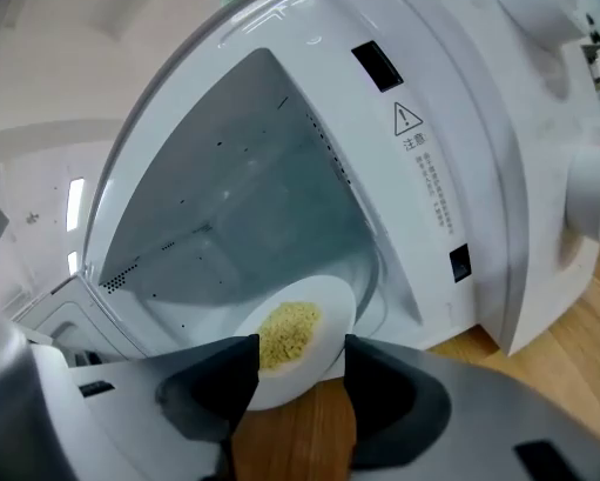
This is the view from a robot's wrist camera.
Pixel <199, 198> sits 26 cm from the camera.
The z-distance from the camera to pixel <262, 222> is 36 cm.
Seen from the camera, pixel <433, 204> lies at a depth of 7 cm.
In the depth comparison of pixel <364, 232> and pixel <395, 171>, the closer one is pixel <395, 171>.
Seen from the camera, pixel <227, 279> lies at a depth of 36 cm.
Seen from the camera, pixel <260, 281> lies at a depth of 38 cm.
